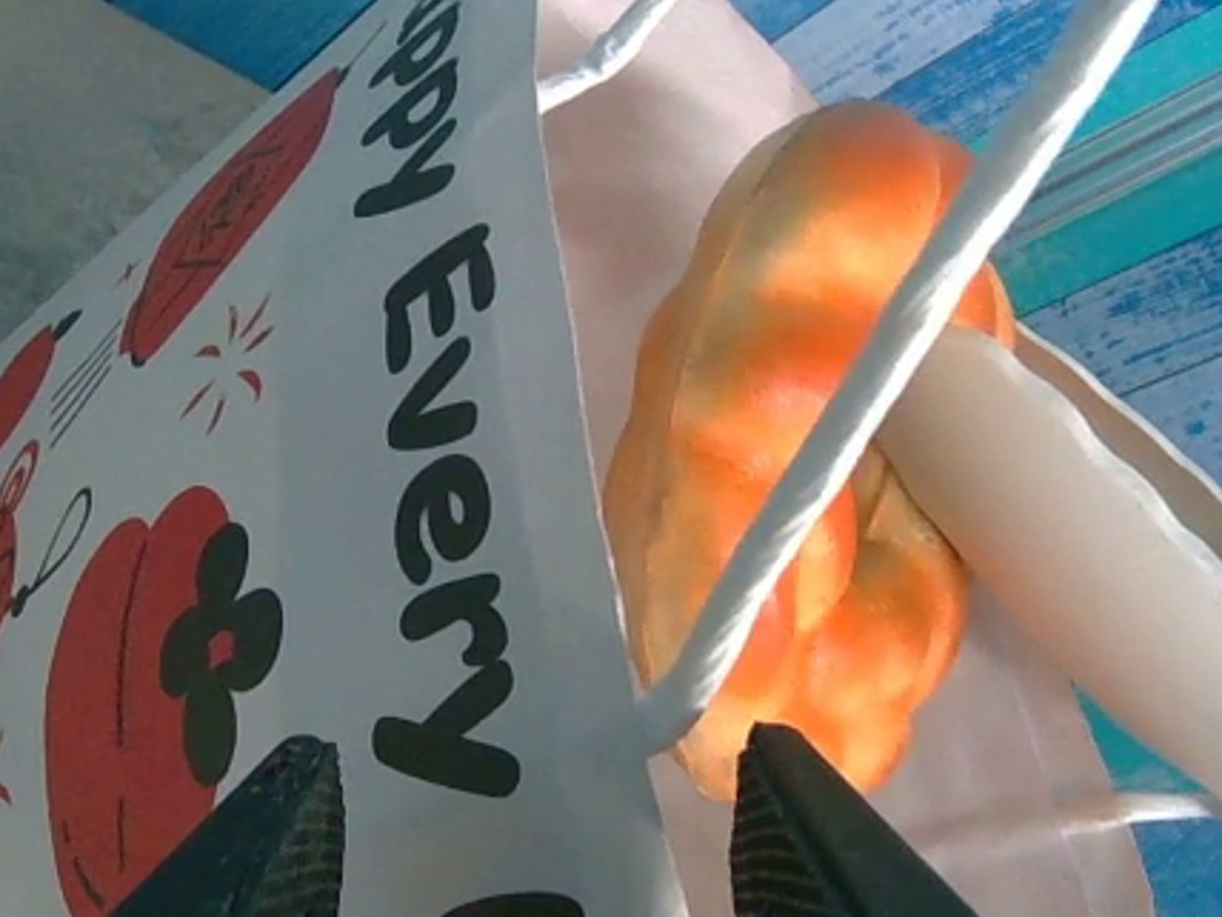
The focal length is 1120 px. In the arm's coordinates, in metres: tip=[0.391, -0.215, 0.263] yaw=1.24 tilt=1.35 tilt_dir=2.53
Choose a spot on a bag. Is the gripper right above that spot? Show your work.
Bag: at (261, 492)
Where the gripper would land: (537, 788)
Error right in the image ≈ -0.008 m
Error up in the image ≈ 0.047 m
Image right, in the arm's axes = (cos(yaw), sin(yaw)) = (cos(1.24), sin(1.24)) = (0.325, 0.946)
Image up, in the arm's axes = (-sin(yaw), cos(yaw)) = (-0.946, 0.325)
Move = error right × image right + error up × image up = -0.008 × (0.325, 0.946) + 0.047 × (-0.946, 0.325) = (-0.047, 0.008) m
New position = tip + move = (0.391, -0.215) + (-0.047, 0.008) = (0.344, -0.207) m
Length of the move = √((-0.047)² + 0.008²) = 0.048 m
Lined up (within 0.02 m)? 0.048 ≥ 0.02, so no
